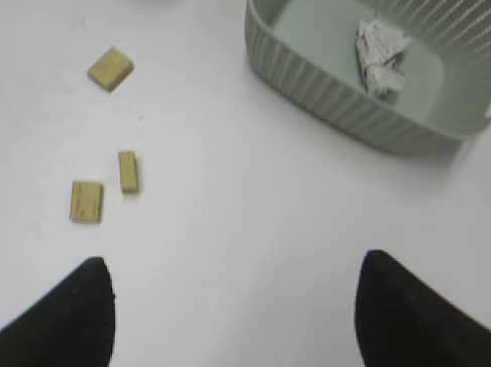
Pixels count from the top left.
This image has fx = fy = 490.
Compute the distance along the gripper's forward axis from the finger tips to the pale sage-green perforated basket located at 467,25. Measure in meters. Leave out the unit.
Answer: 0.340
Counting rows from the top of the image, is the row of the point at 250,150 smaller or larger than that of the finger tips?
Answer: smaller
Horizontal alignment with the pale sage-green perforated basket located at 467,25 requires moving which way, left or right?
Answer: right
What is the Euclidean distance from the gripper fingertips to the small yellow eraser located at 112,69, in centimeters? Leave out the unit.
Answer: 32.0
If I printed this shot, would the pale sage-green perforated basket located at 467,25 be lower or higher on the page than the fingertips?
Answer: higher
